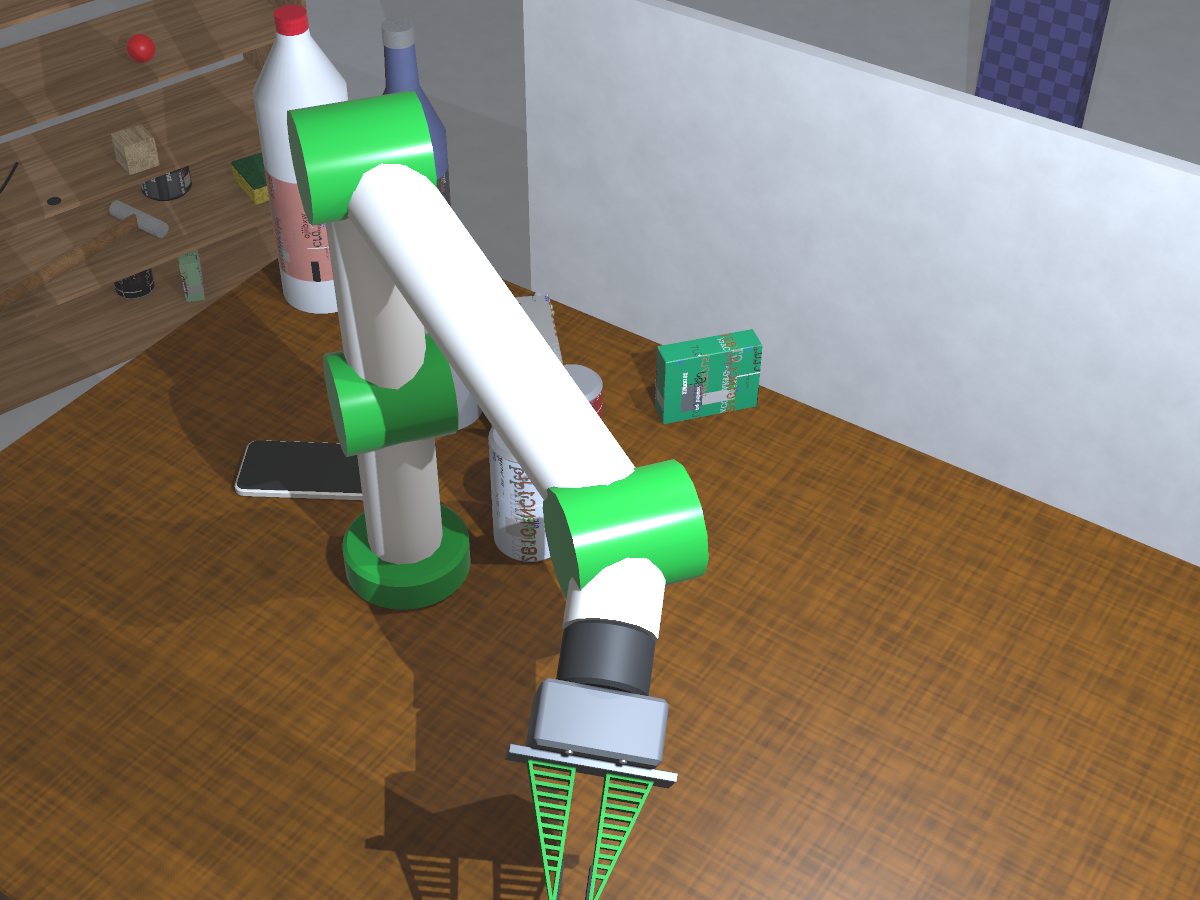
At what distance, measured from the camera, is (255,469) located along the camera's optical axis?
4.893 ft

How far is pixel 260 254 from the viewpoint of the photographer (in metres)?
2.91

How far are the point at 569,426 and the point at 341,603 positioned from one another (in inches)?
15.24

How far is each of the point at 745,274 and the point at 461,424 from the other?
600 mm

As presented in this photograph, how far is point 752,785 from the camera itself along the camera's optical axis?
4.074 ft

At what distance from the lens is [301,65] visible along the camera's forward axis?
1517 millimetres

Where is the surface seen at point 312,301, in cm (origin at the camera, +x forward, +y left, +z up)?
(167.1, 29.2, 15.1)

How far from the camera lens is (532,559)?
1.41m

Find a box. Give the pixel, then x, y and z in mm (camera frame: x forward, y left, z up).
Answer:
[707, 376], at (1529, -100, 68)

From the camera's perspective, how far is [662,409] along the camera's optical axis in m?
1.54

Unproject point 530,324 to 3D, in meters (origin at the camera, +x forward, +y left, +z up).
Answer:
(1.113, 0.047, 0.085)

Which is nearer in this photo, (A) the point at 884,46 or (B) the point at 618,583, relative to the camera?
(B) the point at 618,583

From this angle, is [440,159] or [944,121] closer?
[440,159]

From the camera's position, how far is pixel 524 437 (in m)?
1.08

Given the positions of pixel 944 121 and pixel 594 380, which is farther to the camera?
pixel 944 121

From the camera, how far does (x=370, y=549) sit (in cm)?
137.8

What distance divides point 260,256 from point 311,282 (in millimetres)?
1297

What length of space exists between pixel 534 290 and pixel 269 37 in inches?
25.96
